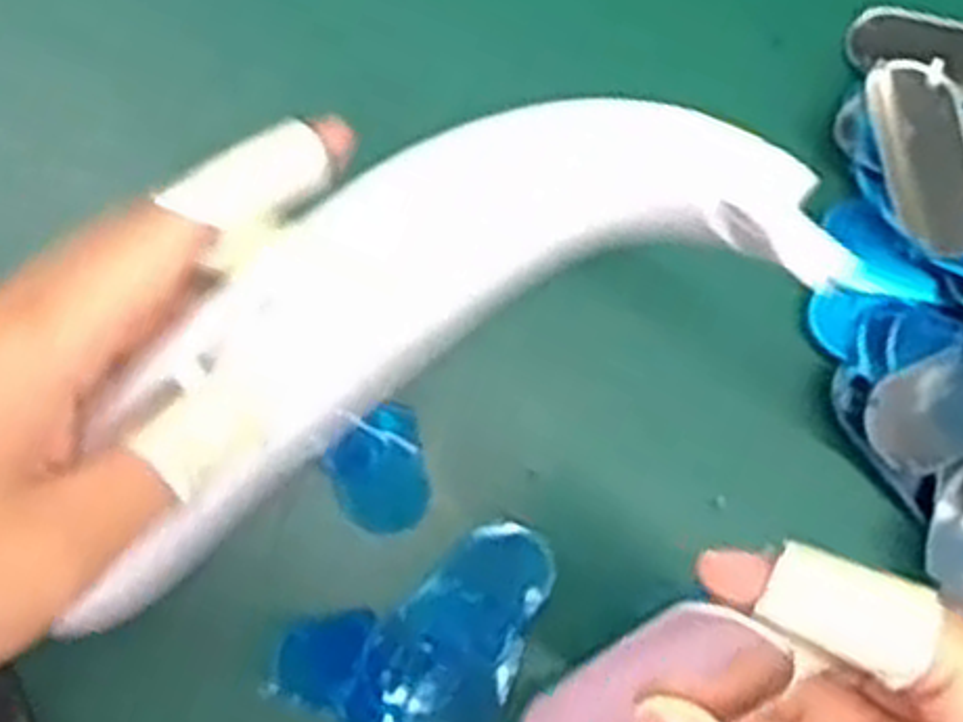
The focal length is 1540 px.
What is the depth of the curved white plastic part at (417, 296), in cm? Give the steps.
Edges: (53, 634), (848, 252)
True size ≈ 18.8 cm
Size in the image = sqrt((848 - 53)^2 + (634 - 252)^2) = 882 px
Depth = focal length * true size / size in the image = 1540 * 18.8 / 882 = 32.8 cm
